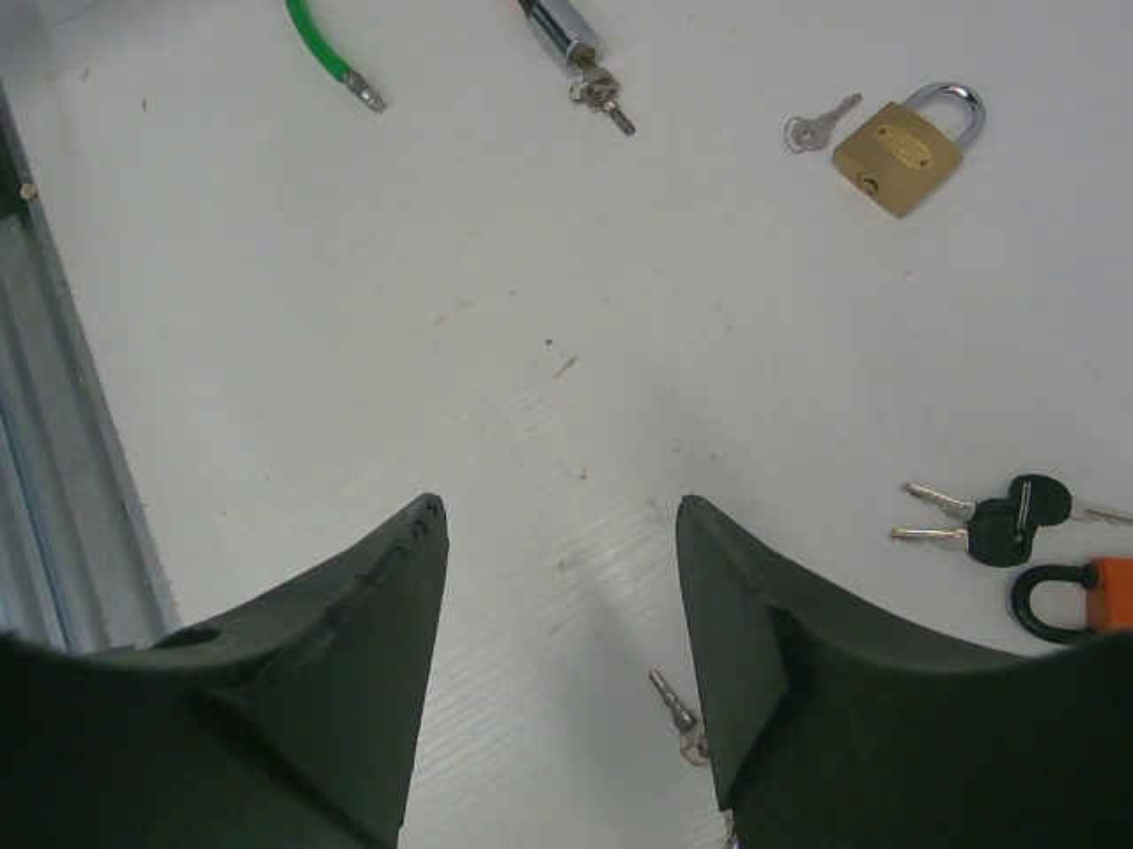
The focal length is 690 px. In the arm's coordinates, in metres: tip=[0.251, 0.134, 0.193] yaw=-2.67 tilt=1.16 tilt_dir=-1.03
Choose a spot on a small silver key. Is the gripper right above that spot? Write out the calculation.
Small silver key: at (808, 133)
Spot straight below the gripper: (622, 569)
Error right in the image ≈ 0.102 m
Error up in the image ≈ 0.225 m
Image right, in the arm's axes = (cos(yaw), sin(yaw)) = (cos(-2.67), sin(-2.67)) = (-0.891, -0.454)
Image up, in the arm's axes = (-sin(yaw), cos(yaw)) = (0.454, -0.891)
Move = error right × image right + error up × image up = 0.102 × (-0.891, -0.454) + 0.225 × (0.454, -0.891) = (0.011, -0.247) m
Target = tip + move = (0.251, 0.134) + (0.011, -0.247) = (0.262, -0.113) m
Distance to move = √(0.011² + (-0.247)²) = 0.247 m
Lined up (within 0.02 m)? 0.247 ≥ 0.02, so no
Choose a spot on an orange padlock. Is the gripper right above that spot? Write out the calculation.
Orange padlock: at (1103, 609)
Spot straight below the gripper: (622, 569)
Error right in the image ≈ 0.194 m
Error up in the image ≈ -0.019 m
Image right, in the arm's axes = (cos(yaw), sin(yaw)) = (cos(-2.67), sin(-2.67)) = (-0.891, -0.454)
Image up, in the arm's axes = (-sin(yaw), cos(yaw)) = (0.454, -0.891)
Move = error right × image right + error up × image up = 0.194 × (-0.891, -0.454) + (-0.019) × (0.454, -0.891) = (-0.181, -0.071) m
Target = tip + move = (0.251, 0.134) + (-0.181, -0.071) = (0.070, 0.063) m
Distance to move = √((-0.181)² + (-0.071)²) = 0.194 m
Lined up (within 0.02 m)? 0.194 ≥ 0.02, so no
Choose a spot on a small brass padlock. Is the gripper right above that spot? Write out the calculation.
Small brass padlock: at (894, 158)
Spot straight below the gripper: (622, 569)
Error right in the image ≈ 0.139 m
Error up in the image ≈ 0.195 m
Image right, in the arm's axes = (cos(yaw), sin(yaw)) = (cos(-2.67), sin(-2.67)) = (-0.891, -0.454)
Image up, in the arm's axes = (-sin(yaw), cos(yaw)) = (0.454, -0.891)
Move = error right × image right + error up × image up = 0.139 × (-0.891, -0.454) + 0.195 × (0.454, -0.891) = (-0.035, -0.237) m
Target = tip + move = (0.251, 0.134) + (-0.035, -0.237) = (0.216, -0.103) m
Distance to move = √((-0.035)² + (-0.237)²) = 0.240 m
Lined up (within 0.02 m)? 0.240 ≥ 0.02, so no
